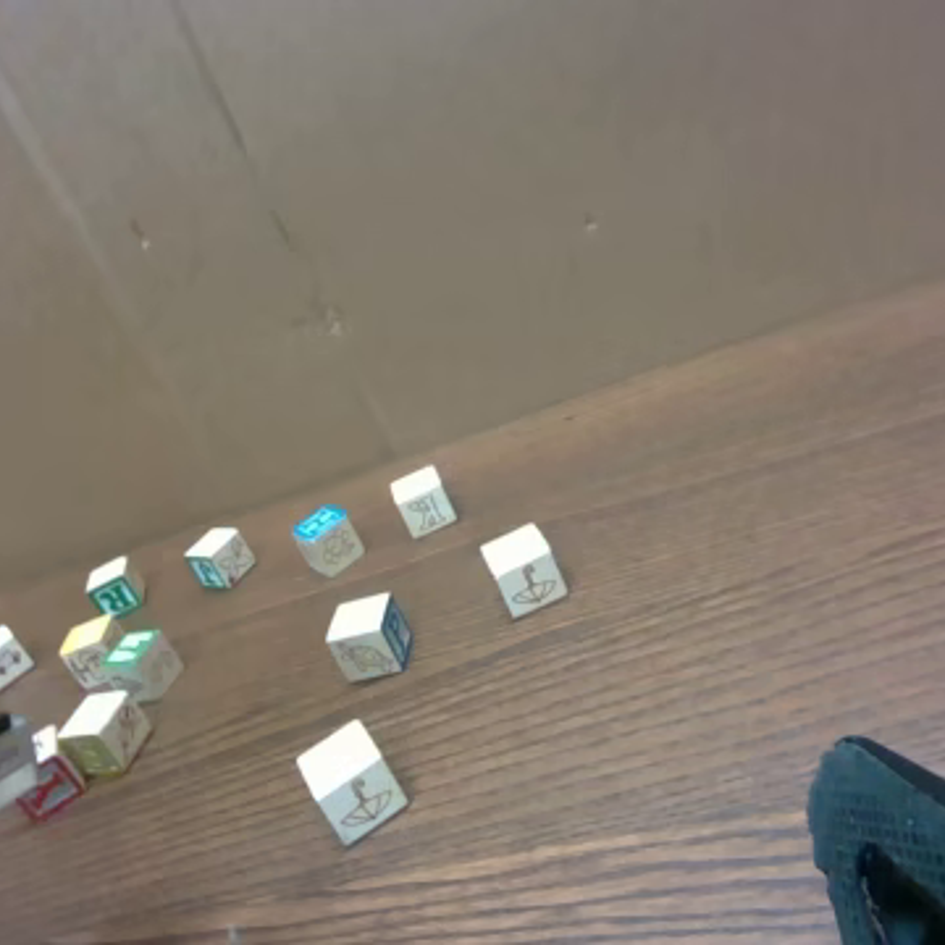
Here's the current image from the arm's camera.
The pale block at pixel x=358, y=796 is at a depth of 33.3cm.
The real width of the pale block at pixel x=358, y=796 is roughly 2.9cm.
